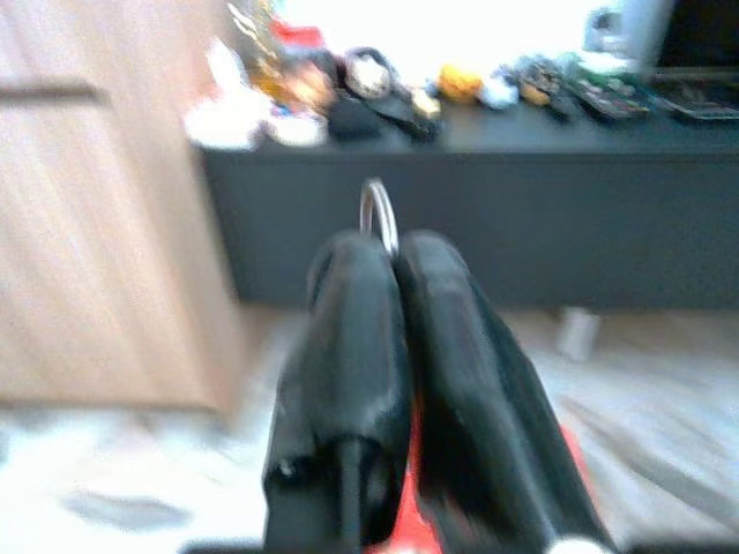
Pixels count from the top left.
For the surface at (77, 28) versus the surface at (698, 299), the deeper object is the surface at (698, 299).
The segment joining the surface at (601, 129) and the surface at (698, 299) has a length of 395 millimetres.
Straight-line distance, the surface at (485, 109) to the surface at (681, 289): 525 millimetres.
